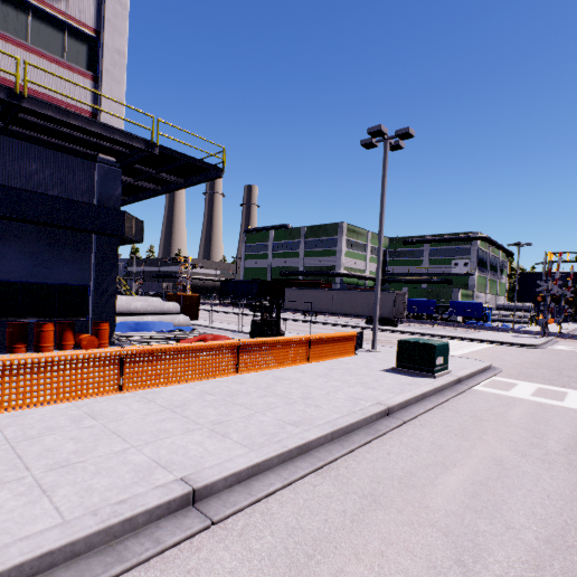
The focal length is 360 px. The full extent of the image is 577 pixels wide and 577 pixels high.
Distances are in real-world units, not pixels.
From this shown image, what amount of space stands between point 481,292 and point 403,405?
204 ft

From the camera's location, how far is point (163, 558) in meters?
3.38

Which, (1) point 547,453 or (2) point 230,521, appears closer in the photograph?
(2) point 230,521

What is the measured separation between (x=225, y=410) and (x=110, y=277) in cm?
1083

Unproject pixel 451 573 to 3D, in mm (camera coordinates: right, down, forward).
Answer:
(1598, 2796, 3348)

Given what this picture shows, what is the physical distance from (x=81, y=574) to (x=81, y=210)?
1306cm

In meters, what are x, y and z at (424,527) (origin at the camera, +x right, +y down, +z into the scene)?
(1.60, 2.81, 4.05)

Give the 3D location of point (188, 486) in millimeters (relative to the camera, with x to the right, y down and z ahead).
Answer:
(-1191, 2371, 4168)

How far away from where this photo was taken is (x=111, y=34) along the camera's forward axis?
15.4 meters

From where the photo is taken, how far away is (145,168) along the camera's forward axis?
16.4m

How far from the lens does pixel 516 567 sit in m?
3.46

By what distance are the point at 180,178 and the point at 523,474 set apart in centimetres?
1720

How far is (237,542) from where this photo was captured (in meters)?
3.65

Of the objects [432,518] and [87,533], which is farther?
[432,518]

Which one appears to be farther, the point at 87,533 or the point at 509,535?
the point at 509,535

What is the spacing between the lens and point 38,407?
673 cm

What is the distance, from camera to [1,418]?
20.0 ft

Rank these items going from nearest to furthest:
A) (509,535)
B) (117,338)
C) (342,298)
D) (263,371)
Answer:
(509,535) → (263,371) → (117,338) → (342,298)

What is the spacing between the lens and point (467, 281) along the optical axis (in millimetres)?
60093

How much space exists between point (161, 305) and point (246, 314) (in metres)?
22.6

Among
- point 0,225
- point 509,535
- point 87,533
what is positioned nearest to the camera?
point 87,533

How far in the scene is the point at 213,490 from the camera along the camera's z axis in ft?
14.3

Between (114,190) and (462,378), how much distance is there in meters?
15.5
